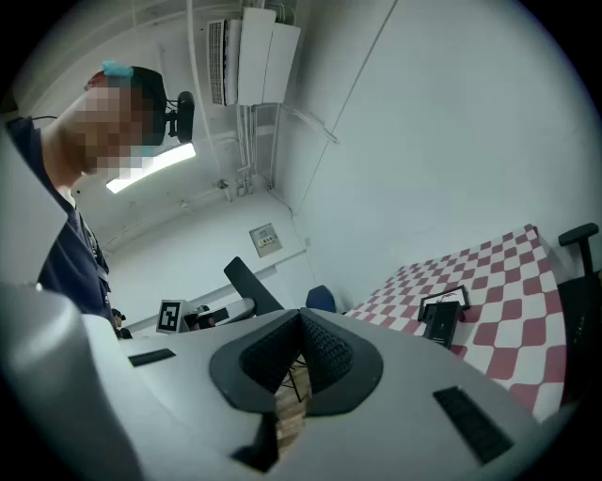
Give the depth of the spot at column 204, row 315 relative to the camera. ~0.7ft
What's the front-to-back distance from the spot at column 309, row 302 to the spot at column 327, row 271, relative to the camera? ~1.6ft
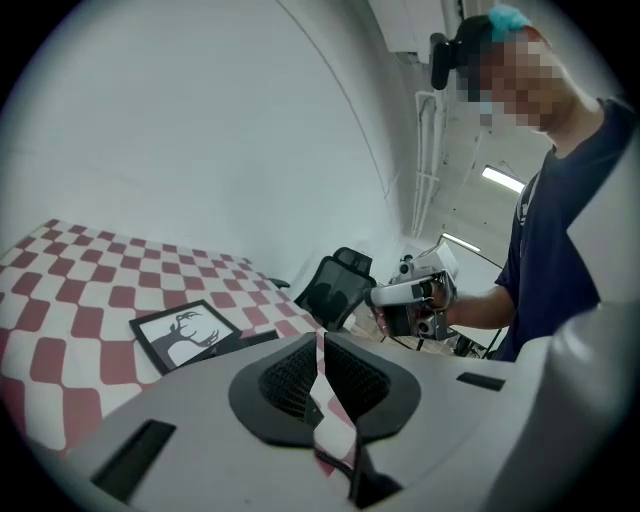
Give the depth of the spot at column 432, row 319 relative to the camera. ~0.6ft
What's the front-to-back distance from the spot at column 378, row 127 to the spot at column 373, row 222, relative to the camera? ~3.1ft
